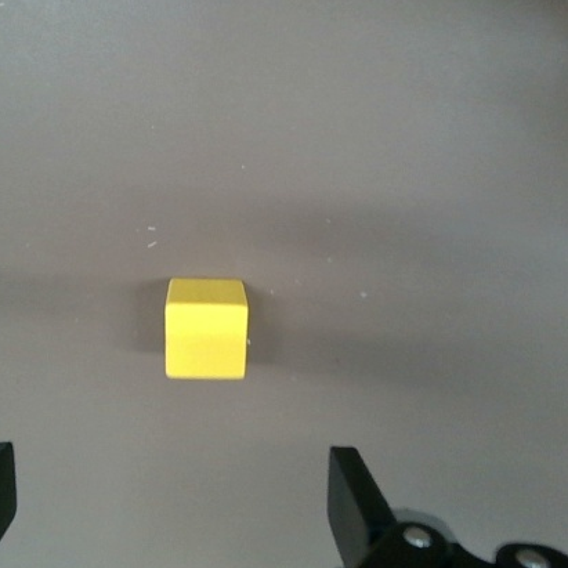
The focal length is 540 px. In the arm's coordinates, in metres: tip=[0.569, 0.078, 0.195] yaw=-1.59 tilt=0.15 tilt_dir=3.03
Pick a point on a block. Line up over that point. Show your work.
Block: pixel (206, 329)
Where the gripper would land: (196, 271)
Error right in the image ≈ 0.006 m
Error up in the image ≈ -0.023 m
Image right, in the arm's axes = (cos(yaw), sin(yaw)) = (cos(-1.59), sin(-1.59)) = (-0.019, -1.000)
Image up, in the arm's axes = (-sin(yaw), cos(yaw)) = (1.000, -0.019)
Move = error right × image right + error up × image up = 0.006 × (-0.019, -1.000) + (-0.023) × (1.000, -0.019) = (-0.023, -0.006) m
Goal = tip + move = (0.569, 0.078) + (-0.023, -0.006) = (0.546, 0.072) m
Distance to move = √((-0.023)² + (-0.006)²) = 0.024 m
Lined up already (within 0.02 m)? 0.024 ≥ 0.02, so no
